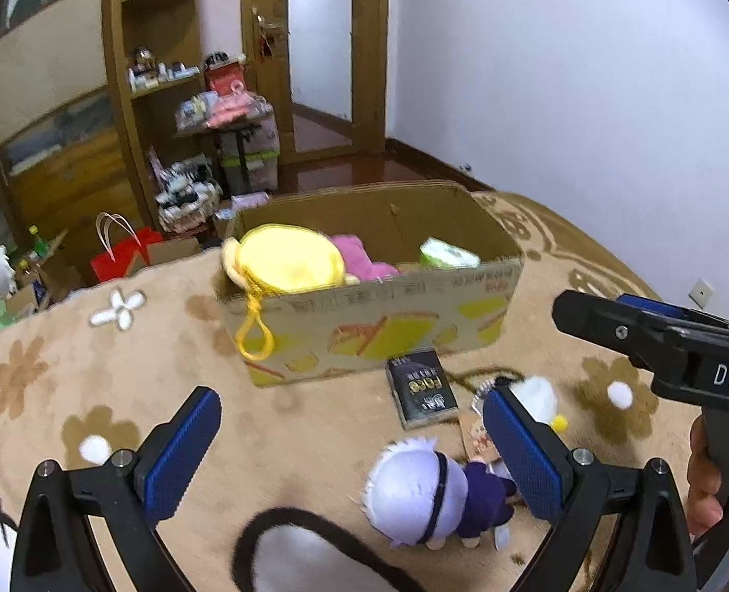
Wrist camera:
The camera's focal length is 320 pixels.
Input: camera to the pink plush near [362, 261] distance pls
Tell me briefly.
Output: 307 mm from the camera.
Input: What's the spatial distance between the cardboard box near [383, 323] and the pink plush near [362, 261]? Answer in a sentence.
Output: My estimate is 84 mm.
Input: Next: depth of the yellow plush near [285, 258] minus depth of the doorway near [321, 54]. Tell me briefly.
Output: Estimated -1307 mm.
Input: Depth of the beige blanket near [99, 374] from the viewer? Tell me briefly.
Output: 265 mm or so.
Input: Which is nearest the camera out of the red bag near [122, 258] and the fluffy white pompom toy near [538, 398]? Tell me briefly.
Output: Going with the fluffy white pompom toy.
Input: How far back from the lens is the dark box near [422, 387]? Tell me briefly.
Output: Close to 252 mm.
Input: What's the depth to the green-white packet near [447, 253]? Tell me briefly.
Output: Close to 287 mm.
